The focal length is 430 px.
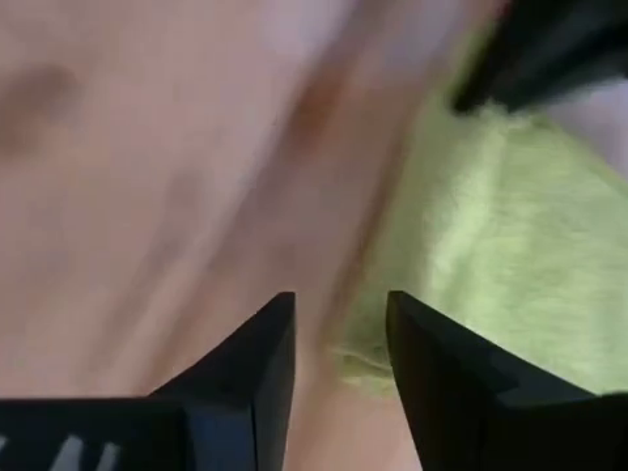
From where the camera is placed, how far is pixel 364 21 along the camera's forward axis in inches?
7.07

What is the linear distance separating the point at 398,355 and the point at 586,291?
13.0 cm

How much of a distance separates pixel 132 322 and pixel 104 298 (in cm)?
1.0

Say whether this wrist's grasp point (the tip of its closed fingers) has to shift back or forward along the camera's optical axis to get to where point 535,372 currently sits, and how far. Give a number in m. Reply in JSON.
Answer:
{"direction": "back", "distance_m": 0.043}

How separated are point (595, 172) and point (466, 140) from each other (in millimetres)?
75

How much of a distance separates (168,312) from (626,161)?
0.228 meters

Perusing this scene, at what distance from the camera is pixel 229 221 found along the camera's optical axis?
0.446ft

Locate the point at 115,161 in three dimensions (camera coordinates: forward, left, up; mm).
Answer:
(127, 60, 22)

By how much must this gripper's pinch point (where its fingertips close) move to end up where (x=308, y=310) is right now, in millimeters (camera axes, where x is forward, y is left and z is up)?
(30, 10, -6)

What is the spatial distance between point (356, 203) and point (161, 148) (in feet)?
0.228

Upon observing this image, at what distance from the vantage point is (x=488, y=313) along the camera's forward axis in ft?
0.523

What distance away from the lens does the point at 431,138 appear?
17.4 cm

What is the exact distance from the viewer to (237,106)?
0.483ft

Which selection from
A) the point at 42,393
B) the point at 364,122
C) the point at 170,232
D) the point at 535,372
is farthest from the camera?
the point at 364,122

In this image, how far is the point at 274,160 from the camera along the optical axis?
0.147m

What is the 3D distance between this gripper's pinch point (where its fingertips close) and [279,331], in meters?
0.032

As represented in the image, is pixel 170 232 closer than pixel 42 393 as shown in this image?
No

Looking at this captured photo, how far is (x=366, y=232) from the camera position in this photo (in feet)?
0.508

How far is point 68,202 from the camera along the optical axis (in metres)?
0.119

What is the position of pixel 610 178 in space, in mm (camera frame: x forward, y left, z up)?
(207, -143, 28)

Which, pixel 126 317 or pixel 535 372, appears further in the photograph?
pixel 126 317

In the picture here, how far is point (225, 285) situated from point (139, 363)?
0.107 ft

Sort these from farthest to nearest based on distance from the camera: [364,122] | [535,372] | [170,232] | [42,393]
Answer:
1. [364,122]
2. [170,232]
3. [42,393]
4. [535,372]

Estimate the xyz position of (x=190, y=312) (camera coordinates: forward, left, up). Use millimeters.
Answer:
(125, 37, -23)

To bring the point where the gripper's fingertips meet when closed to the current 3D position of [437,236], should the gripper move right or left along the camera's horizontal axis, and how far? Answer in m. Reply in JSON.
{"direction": "right", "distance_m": 0.037}

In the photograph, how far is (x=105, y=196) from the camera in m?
0.123

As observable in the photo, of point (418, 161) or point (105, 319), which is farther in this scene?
point (418, 161)
